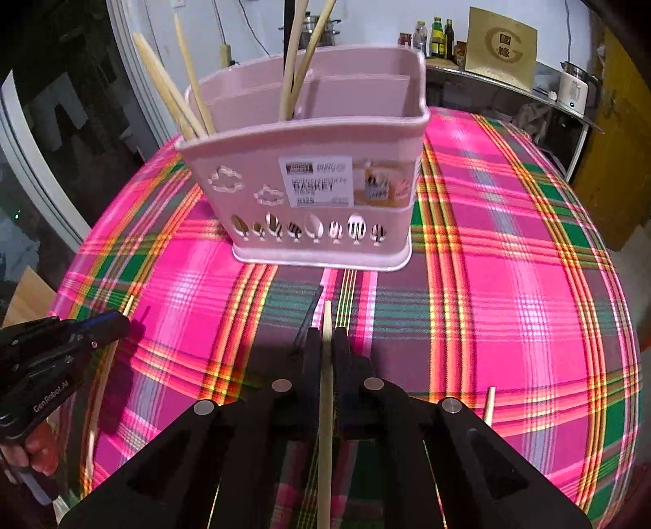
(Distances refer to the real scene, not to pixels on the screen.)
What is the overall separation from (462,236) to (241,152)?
0.573 ft

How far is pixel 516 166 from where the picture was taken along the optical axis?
23.7cm

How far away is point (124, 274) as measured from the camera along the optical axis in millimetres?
217

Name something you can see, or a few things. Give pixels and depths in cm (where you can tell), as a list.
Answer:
- chopsticks (326,407)
- pink basket (309,179): 12.7 cm
- cloth (509,252): 16.7 cm

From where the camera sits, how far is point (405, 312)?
0.15m

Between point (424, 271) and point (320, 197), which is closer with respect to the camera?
point (320, 197)

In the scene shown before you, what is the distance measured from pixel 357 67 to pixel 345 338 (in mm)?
180

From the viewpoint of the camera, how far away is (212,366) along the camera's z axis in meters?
0.15

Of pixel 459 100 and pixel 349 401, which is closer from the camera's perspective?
pixel 349 401

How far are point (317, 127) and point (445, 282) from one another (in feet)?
0.43

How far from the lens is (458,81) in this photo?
849 mm

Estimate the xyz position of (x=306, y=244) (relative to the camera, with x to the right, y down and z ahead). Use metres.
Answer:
(-0.012, -0.020, 0.176)

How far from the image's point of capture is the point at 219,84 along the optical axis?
0.14m

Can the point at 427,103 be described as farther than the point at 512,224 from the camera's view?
Yes

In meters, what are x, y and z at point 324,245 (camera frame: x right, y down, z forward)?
(0.000, -0.019, 0.174)

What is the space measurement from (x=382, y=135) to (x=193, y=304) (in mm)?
178

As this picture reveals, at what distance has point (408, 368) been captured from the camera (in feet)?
0.44

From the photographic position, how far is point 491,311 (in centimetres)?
14.3
